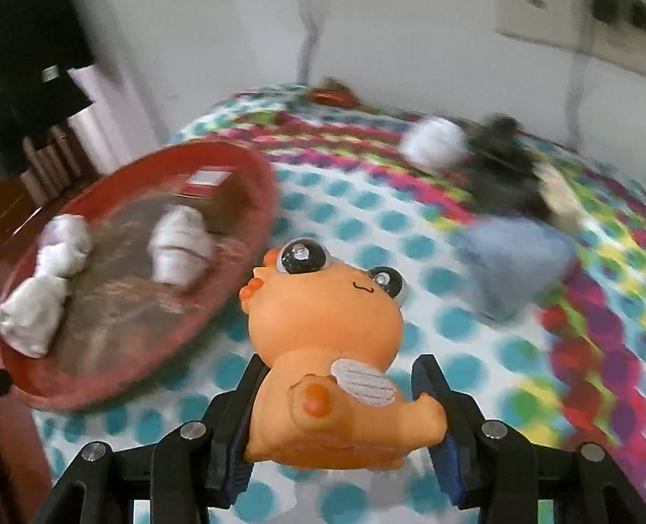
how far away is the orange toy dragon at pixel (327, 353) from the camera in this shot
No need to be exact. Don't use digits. Eighty-eight millimetres
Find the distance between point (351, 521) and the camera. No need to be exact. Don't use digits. One hundred thirty millimetres
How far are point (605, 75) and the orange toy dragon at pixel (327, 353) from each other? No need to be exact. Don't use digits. Three hundred sixty-two millimetres
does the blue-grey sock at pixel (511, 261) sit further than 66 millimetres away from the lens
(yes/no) Yes
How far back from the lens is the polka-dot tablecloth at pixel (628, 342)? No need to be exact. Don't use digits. One hundred fifty-one millimetres
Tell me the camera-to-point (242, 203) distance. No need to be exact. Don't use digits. Three hundred millimetres
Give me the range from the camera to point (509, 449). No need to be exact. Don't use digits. Sixty-three millimetres
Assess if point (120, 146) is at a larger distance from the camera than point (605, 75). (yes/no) Yes
